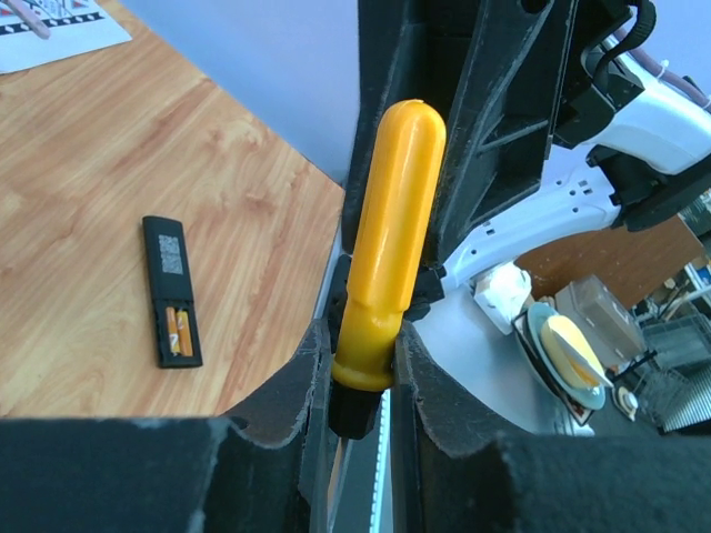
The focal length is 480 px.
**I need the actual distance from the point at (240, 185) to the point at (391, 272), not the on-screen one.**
20 inches

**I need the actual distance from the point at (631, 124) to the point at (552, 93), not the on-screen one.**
9 inches

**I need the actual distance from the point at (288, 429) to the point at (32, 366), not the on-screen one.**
14 inches

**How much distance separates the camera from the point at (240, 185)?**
24 inches

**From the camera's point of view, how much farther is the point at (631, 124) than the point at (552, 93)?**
7 inches

